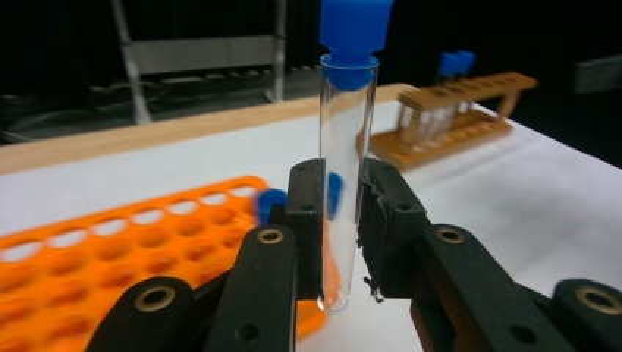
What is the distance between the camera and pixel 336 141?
7.6 cm

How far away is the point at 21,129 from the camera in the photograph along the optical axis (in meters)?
1.457

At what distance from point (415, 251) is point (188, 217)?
0.175 meters

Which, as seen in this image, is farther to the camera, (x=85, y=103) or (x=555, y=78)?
(x=85, y=103)

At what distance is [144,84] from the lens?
6.362 feet

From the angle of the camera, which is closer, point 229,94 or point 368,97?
point 368,97

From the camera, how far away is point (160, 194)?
0.300 m

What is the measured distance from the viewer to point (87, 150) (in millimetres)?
376

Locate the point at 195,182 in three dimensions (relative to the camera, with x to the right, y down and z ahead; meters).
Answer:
(-0.115, 0.006, 0.319)

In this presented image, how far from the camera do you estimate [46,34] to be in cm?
125.9

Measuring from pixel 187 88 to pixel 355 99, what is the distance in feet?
6.961

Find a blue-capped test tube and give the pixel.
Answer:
(345, 176)

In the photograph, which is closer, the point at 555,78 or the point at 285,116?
the point at 285,116

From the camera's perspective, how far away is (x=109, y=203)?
284 mm

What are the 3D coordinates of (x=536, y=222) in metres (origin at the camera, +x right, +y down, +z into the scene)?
(0.230, 0.046, 0.323)

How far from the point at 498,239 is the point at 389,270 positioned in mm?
269

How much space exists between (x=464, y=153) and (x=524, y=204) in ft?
0.341

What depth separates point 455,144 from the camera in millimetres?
411
